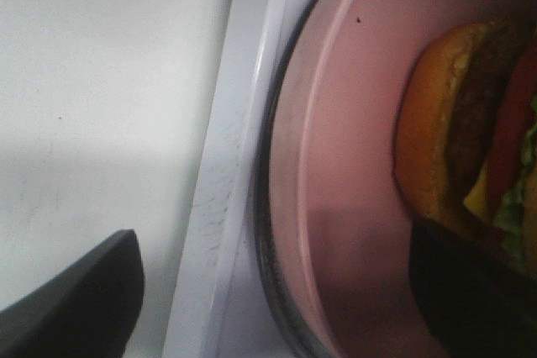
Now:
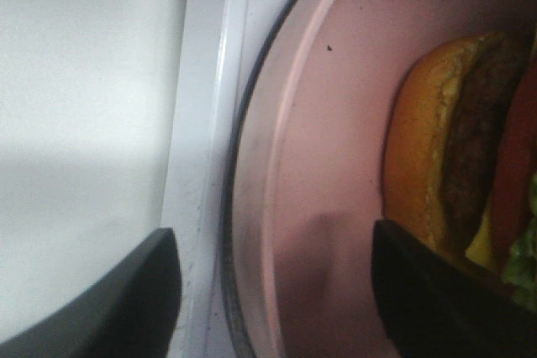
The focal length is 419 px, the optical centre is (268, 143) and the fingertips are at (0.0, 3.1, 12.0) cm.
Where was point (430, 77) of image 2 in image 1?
[444, 51]
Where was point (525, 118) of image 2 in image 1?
[523, 84]
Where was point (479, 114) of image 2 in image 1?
[484, 84]
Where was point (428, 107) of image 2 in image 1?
[440, 76]
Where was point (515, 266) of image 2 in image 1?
[505, 213]
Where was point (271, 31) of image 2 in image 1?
out of view
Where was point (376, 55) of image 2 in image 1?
[398, 31]
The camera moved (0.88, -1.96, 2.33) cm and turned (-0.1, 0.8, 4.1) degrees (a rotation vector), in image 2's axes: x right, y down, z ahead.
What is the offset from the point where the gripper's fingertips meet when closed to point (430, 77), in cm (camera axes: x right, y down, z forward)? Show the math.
Match in image 1: (444, 51)
Lens distortion: small
With the camera's turn undone = (444, 51) rotated by (0.1, -0.8, -4.1) degrees = (430, 39)
Disparity in y = 39 - 77 = -38 px
Pixels from centre = 39 - 143 = -104 px
Depth = (focal length × move down - pixels from centre × move ahead) / disparity = (419 × (-1.96) - (-104) × 2.33) / (-38) = (-821.24 - (-242.32)) / (-38) = -578.92 / (-38) = 15.2 cm
Right of the camera = (x - centre x) × depth / focal length = (430 - 268) × 15.2 / 419 = 5.9 cm
Down from the camera = (y - centre y) × depth / focal length = (77 - 143) × 15.2 / 419 = -2.4 cm
Offset = (right, down, depth) - fingertips = (5.9, -2.4, 15.2) - (0.0, 3.1, 12.0) = (5.9, -5.5, 3.2) cm
If I closed now, would that point be between the fingertips? no
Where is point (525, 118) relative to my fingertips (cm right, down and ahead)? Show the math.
Match in image 1: (523, 84)
Lens distortion: small
With the camera's turn undone = (523, 84) rotated by (0.1, -0.8, -4.1) degrees = (510, 66)
Disparity in y = 66 - 118 = -52 px
Pixels from centre = 66 - 143 = -77 px
Depth = (focal length × move down - pixels from centre × move ahead) / disparity = (419 × (-1.96) - (-77) × 2.33) / (-52) = (-821.24 - (-179.41)) / (-52) = -641.83 / (-52) = 12.3 cm
Right of the camera = (x - centre x) × depth / focal length = (525 - 268) × 12.3 / 419 = 7.5 cm
Down from the camera = (y - centre y) × depth / focal length = (118 - 143) × 12.3 / 419 = -0.7 cm
Offset = (right, down, depth) - fingertips = (7.5, -0.7, 12.3) - (0.0, 3.1, 12.0) = (7.5, -3.8, 0.3) cm
If I closed now, would that point be between the fingertips? no
